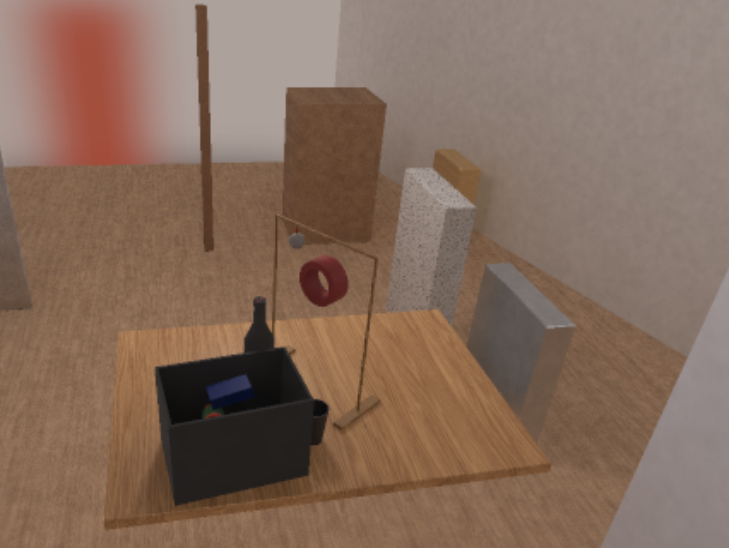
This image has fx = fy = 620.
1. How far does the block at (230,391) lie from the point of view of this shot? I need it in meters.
Looks like 1.31 meters.
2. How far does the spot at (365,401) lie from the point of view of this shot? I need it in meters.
Looks like 1.61 meters.
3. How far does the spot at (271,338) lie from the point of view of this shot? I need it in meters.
Looks like 1.49 meters.
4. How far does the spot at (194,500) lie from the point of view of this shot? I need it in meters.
Looks like 1.27 meters.
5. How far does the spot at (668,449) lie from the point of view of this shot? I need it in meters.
Looks like 1.91 meters.
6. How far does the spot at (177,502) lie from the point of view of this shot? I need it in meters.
Looks like 1.25 meters.
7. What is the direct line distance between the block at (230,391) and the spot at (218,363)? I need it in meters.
About 0.09 meters.
